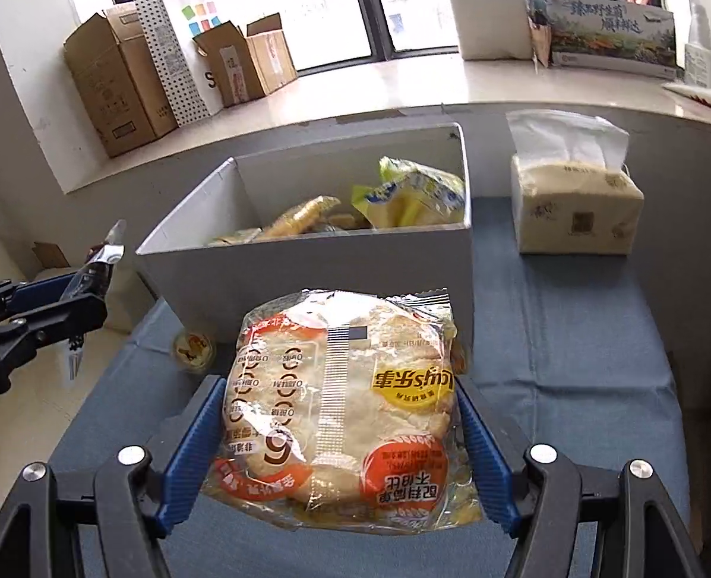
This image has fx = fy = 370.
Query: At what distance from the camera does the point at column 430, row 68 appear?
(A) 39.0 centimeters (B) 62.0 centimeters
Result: (B) 62.0 centimeters
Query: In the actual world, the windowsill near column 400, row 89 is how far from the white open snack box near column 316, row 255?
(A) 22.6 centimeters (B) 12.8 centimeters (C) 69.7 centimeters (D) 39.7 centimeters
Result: (D) 39.7 centimeters
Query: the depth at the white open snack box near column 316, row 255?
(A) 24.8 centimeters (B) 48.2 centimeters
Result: (A) 24.8 centimeters
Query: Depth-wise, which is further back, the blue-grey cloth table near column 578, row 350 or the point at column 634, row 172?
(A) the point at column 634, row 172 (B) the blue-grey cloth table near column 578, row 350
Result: (A) the point at column 634, row 172
